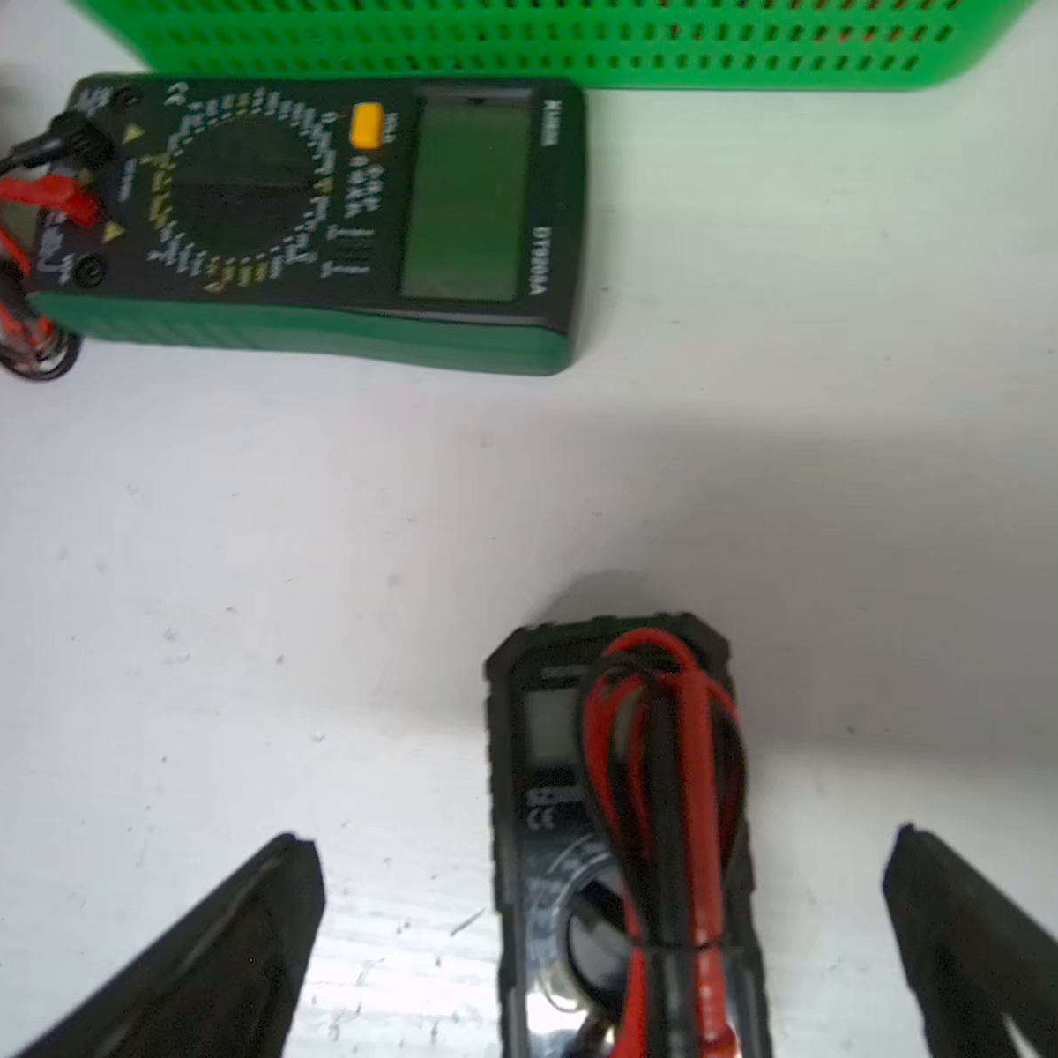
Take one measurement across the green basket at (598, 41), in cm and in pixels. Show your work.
Physical size ≈ 27.5 cm
Edges: (130, 44), (992, 44)
Size in the image = 992 - 130 = 862 px
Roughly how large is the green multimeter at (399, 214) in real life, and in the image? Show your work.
Physical size ≈ 15.1 cm
Edges: (92, 189), (582, 230)
Size in the image = √((582 - 92)² + (230 - 189)²) = 492 px
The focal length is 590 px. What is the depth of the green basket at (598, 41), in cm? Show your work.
Distance from the camera = focal length · physical size / size in the image = 590 · 27.5 / 862 = 18.8 cm
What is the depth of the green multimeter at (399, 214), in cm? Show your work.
Distance from the camera = focal length · physical size / size in the image = 590 · 15.1 / 492 = 18.1 cm
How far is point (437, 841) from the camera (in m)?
0.17
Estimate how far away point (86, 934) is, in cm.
17.2
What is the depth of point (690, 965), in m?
0.12
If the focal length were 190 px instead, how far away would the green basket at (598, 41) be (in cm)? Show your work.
Distance from the camera = focal length · physical size / size in the image = 190 · 27.5 / 862 = 6.1 cm
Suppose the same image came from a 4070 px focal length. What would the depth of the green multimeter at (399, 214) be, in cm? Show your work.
Distance from the camera = focal length · physical size / size in the image = 4070 · 15.1 / 492 = 124.9 cm
